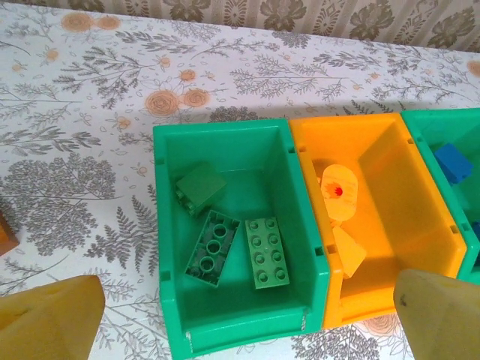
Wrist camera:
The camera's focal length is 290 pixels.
From the camera's view, to reach the orange bin at <402, 223>, which way must the green brick at <268, 266> travel horizontally? -> right
From the orange bin at <402, 223>, in which camera directions and by how much does the blue lego at <455, 165> lie? Left/right, up/down, forward/back please. -> 8.3 cm right, then 6.0 cm up, then 3.9 cm forward
which way does the green brick at <268, 266> move in the image to get to the blue lego at <455, 165>, up or down? -> up
